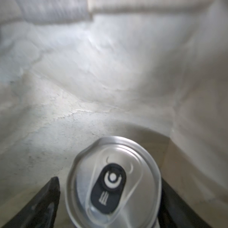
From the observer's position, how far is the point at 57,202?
89 mm

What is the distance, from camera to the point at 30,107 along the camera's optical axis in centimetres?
10.8

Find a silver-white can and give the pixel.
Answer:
(113, 181)

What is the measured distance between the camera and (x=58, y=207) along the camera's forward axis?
0.438 ft

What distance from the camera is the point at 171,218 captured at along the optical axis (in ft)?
0.21

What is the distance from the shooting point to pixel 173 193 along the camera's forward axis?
0.07 m

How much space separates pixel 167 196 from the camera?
0.225 feet

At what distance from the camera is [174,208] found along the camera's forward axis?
0.06 m

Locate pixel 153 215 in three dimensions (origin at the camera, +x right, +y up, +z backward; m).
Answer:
(0.021, -0.050, -0.070)

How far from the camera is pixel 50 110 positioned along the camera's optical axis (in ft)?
0.38
